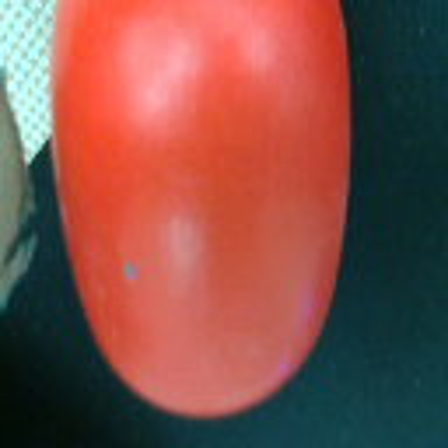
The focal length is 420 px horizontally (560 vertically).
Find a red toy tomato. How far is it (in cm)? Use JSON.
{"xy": [204, 152], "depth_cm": 5.7}
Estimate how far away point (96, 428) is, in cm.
14.1
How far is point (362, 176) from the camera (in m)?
0.110
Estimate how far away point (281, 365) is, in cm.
7.6
